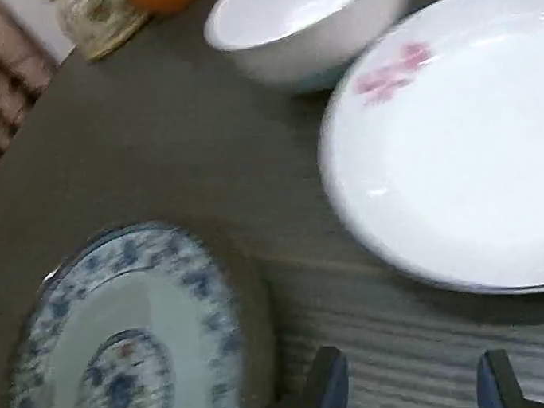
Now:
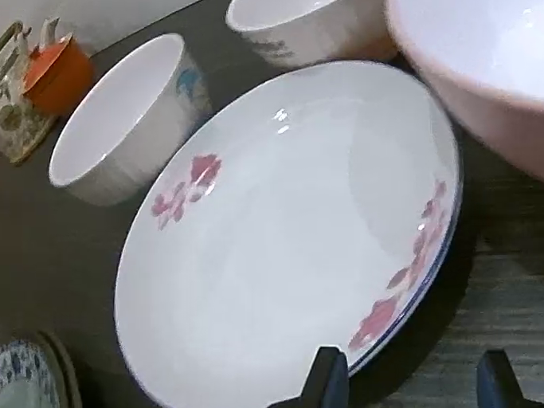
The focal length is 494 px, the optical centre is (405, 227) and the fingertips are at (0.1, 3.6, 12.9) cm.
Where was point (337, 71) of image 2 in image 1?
out of view
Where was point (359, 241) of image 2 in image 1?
out of view
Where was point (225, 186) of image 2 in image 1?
[439, 74]
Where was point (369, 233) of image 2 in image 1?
out of view
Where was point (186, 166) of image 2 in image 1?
[394, 51]
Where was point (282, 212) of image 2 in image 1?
[515, 104]
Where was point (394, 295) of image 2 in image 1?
out of view
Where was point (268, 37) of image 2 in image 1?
out of view
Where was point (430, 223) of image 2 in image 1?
out of view
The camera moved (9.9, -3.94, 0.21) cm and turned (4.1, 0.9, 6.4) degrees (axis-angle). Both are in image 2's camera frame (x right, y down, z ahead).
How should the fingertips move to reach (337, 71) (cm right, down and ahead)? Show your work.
Same point in image 1: out of view, so can't triangulate
Depth ~ 22.8 cm
Right of the camera ~ -3.3 cm
Down from the camera ~ -7.5 cm
From the fingertips = (right, down, depth) - fingertips = (-3.3, -7.5, 22.8) - (0.1, 3.6, 12.9) = (-3.4, -11.1, 9.9) cm
Would the fingertips close on that exact spot? no
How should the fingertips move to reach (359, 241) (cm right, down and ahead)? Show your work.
Same point in image 1: out of view, so can't triangulate
Depth ~ 19.9 cm
Right of the camera = (x - centre x) * depth / focal length = (359 - 405) * 19.9 / 494 = -1.9 cm
Down from the camera = (y - centre y) * depth / focal length = (241 - 227) * 19.9 / 494 = 0.6 cm
From the fingertips = (right, down, depth) - fingertips = (-1.9, 0.6, 19.9) - (0.1, 3.6, 12.9) = (-2.0, -3.0, 7.0) cm
Would the fingertips close on that exact spot? no
